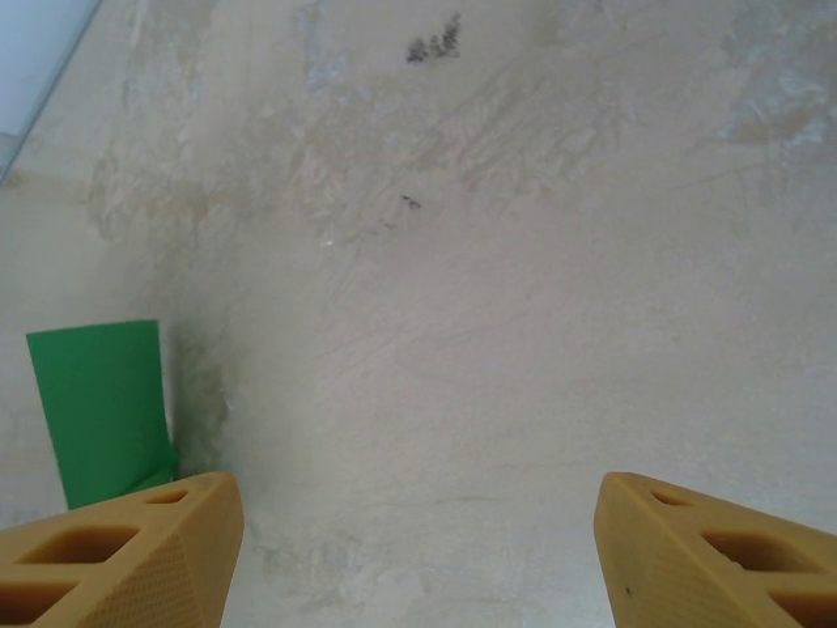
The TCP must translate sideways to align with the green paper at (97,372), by 187 millimeters left.
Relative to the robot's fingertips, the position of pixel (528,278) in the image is higher.
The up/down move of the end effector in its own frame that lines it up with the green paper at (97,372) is 92 millimeters down.
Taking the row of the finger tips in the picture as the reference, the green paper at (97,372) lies above it.
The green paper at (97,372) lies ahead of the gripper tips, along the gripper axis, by 177 millimeters.
